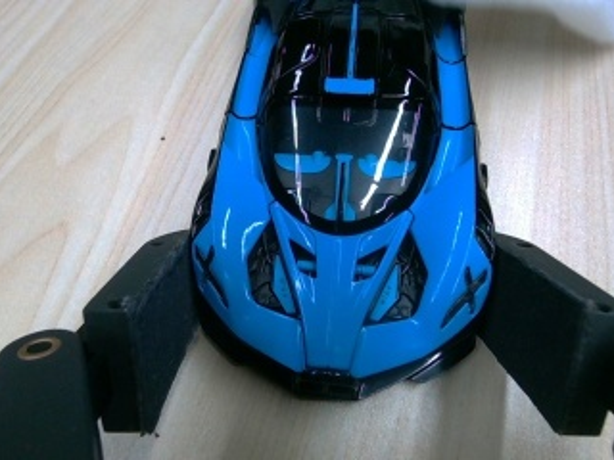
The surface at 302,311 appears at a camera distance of 0.078 meters.
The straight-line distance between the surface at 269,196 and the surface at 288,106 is 0.021 meters.
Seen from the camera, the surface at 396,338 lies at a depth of 0.077 meters.
